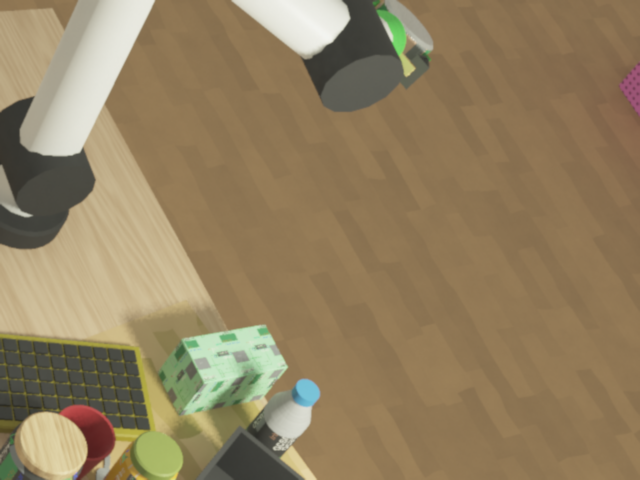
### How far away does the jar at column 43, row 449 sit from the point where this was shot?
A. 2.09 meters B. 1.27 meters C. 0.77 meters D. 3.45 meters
A.

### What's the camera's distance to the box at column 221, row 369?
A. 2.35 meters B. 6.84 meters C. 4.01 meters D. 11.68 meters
A.

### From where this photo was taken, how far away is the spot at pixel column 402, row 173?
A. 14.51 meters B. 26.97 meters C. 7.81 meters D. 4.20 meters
D.

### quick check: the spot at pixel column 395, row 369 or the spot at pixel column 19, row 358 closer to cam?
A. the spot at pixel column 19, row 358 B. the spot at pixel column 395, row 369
A.

